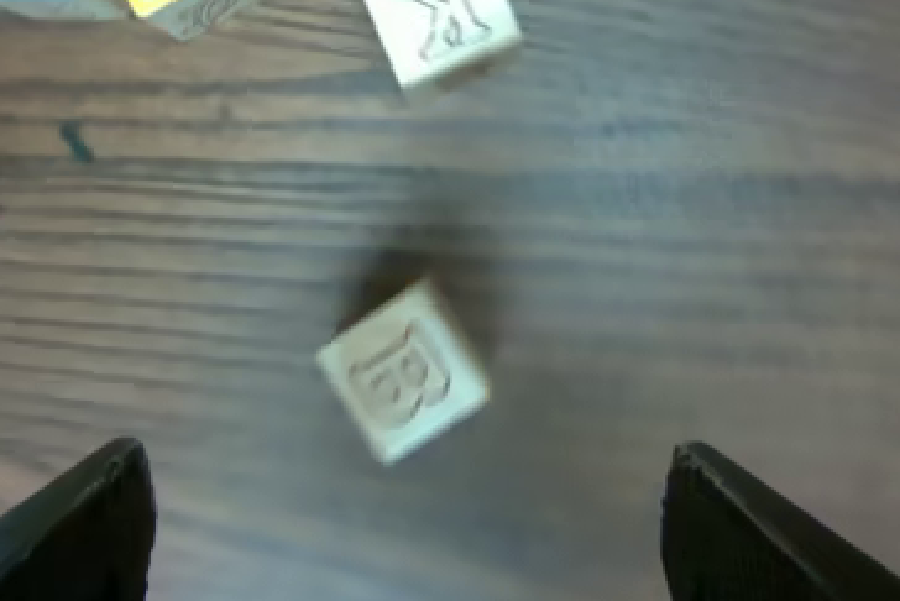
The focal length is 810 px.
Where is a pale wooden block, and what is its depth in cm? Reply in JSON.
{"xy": [401, 367], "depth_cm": 18.1}
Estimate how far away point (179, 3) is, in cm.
19.1
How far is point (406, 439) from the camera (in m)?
0.18
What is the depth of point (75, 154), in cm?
21.9
